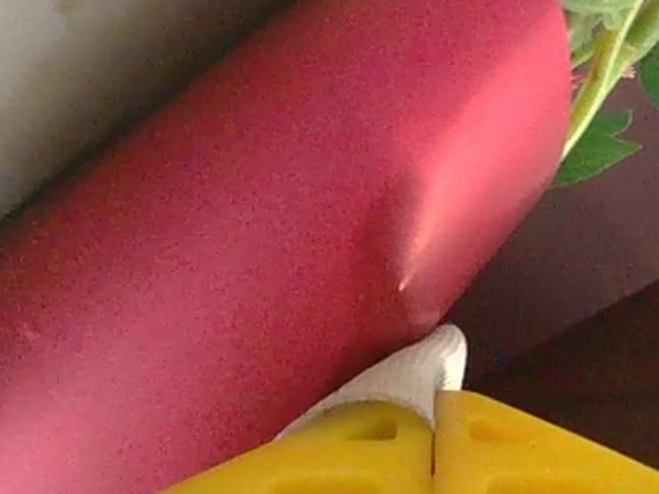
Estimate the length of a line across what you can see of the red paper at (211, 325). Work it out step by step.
Real span ≈ 3.4 cm
Edges: (93, 170), (285, 422)
Apparent span = √((285 - 93)² + (422 - 170)²) = 317 px
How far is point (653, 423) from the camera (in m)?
0.140
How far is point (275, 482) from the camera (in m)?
0.071
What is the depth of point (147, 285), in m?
0.077
